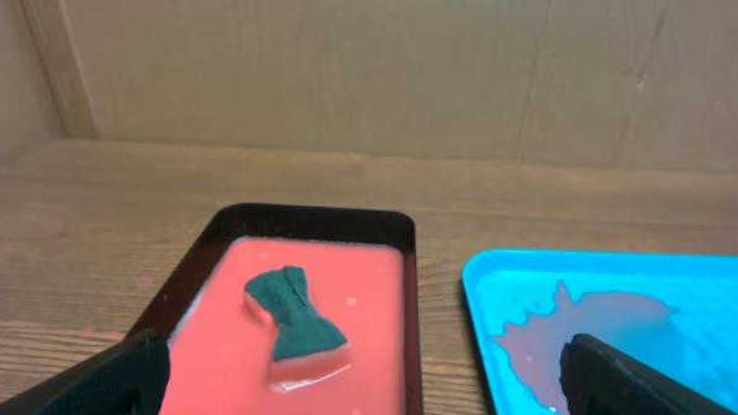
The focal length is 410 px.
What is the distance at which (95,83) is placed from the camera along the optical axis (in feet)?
2.025

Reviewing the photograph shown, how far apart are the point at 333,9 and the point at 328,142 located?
0.612ft

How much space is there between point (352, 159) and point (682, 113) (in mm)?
467

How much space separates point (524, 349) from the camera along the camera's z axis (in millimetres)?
300

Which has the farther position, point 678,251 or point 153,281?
point 678,251

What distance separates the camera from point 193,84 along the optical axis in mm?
606

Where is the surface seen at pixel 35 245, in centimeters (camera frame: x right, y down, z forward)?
(-33.4, 3.8, 40.2)

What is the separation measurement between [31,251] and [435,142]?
505 millimetres

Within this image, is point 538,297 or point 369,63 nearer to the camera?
point 538,297

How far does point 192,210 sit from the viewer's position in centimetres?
46.9

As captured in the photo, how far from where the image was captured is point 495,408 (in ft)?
0.802

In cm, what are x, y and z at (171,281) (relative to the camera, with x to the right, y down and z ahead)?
(-14.8, 5.5, 30.2)

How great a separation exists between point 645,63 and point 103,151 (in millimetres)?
785

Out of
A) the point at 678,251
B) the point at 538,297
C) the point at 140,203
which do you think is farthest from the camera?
the point at 140,203

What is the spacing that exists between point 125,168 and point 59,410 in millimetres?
581

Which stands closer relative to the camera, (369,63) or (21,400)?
(21,400)

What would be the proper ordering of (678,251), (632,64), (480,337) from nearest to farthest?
(480,337), (678,251), (632,64)

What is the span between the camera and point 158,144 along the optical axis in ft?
2.096

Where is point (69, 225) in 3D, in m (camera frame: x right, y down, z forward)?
(-0.324, 0.019, 0.435)

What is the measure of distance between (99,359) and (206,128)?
2.027ft

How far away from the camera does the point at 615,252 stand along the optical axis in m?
0.385

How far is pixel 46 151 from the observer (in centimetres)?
61.1

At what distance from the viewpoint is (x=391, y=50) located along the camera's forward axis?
0.559m
